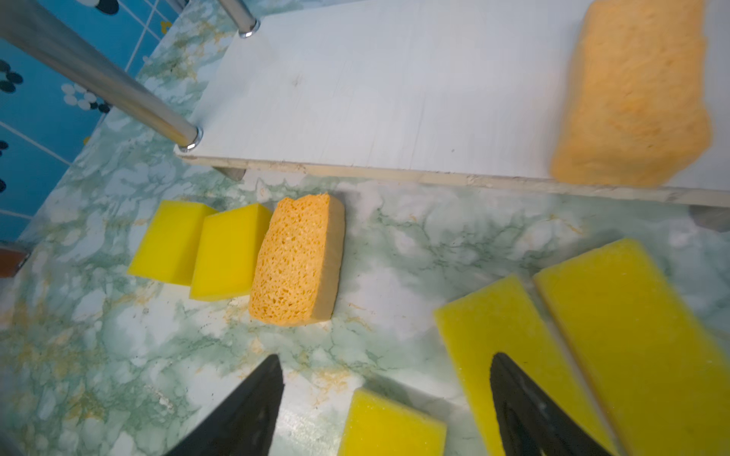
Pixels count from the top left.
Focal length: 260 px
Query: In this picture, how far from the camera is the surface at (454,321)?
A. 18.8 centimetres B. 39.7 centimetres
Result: A
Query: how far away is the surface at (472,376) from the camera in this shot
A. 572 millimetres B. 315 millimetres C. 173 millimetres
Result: C
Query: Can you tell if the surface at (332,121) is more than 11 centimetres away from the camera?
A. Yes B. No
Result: A
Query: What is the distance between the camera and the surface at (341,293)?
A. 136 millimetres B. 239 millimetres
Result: B
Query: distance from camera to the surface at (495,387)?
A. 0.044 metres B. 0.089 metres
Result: B
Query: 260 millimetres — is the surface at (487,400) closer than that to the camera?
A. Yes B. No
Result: A
